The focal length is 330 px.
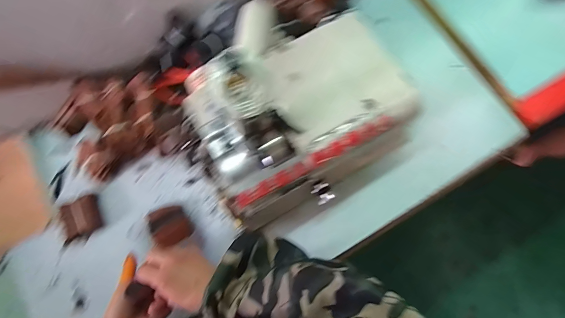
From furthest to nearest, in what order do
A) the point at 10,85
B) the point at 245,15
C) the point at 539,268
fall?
the point at 539,268, the point at 10,85, the point at 245,15

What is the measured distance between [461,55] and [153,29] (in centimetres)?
65.9

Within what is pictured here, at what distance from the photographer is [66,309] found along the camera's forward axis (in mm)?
593

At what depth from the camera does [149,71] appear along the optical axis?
675mm

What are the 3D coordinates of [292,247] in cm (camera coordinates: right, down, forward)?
(1.5, 12.8, 48.1)

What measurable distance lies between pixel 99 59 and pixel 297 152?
0.42 metres

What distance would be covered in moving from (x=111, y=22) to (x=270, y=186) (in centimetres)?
40.1

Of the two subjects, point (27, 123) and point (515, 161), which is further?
point (515, 161)

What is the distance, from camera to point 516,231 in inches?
54.94

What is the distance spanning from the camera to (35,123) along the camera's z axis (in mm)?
672

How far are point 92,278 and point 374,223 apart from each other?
0.53 meters

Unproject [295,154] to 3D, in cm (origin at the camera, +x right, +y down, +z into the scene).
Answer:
(2.1, -0.8, 52.9)

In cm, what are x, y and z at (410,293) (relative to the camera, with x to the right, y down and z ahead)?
(48.3, 50.6, 125.1)

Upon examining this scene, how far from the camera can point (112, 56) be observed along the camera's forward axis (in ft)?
2.12

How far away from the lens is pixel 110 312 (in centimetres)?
48.6

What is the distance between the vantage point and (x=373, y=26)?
2.460 feet

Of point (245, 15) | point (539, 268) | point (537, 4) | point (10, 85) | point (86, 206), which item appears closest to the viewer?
point (245, 15)

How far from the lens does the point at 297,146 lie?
1.739 ft

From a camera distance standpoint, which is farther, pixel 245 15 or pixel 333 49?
pixel 333 49

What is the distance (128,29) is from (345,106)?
0.43m

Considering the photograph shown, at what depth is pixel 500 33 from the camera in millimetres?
810

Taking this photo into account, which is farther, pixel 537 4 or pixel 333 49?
pixel 537 4

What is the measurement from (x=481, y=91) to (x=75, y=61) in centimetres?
79.2
